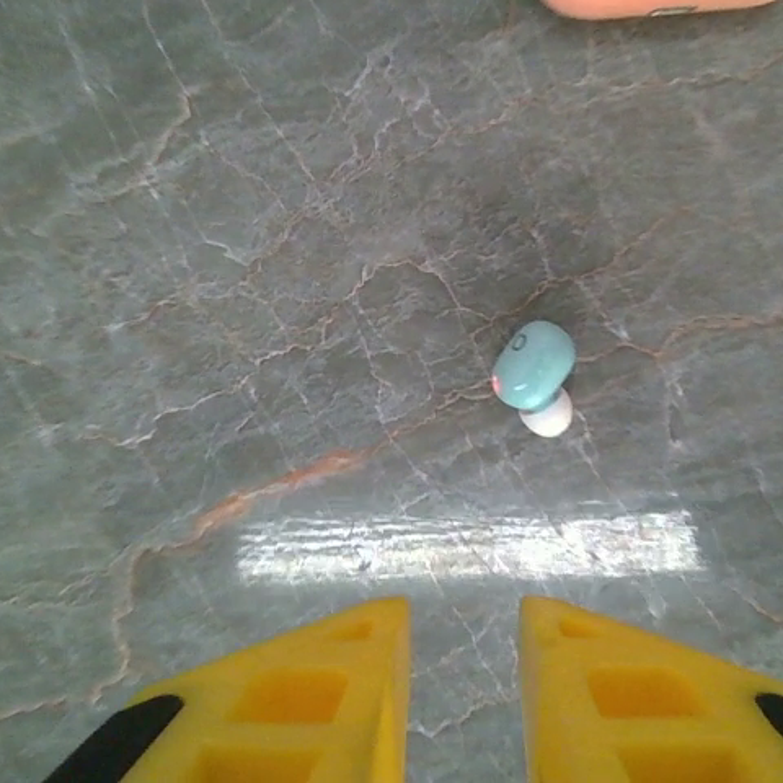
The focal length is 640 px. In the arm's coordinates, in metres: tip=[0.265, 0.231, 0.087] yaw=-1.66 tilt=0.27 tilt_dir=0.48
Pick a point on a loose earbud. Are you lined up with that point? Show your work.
Loose earbud: at (532, 372)
Spot straight below the gripper: (506, 460)
Offset right in the picture ≈ 0.006 m
Offset up in the picture ≈ 0.026 m
Picture right, in the arm's axes = (cos(yaw), sin(yaw)) = (cos(-1.66), sin(-1.66)) = (-0.089, -0.996)
Picture up, in the arm's axes = (-sin(yaw), cos(yaw)) = (0.996, -0.089)
Move = offset right · picture right + offset up · picture up = 0.006 · (-0.089, -0.996) + 0.026 · (0.996, -0.089) = (0.025, -0.008) m
Goal = tip + move = (0.265, 0.231) + (0.025, -0.008) = (0.290, 0.223) m
Distance to move = √(0.025² + (-0.008)²) = 0.026 m
Lined up (within 0.02 m)? 0.026 ≥ 0.02, so no
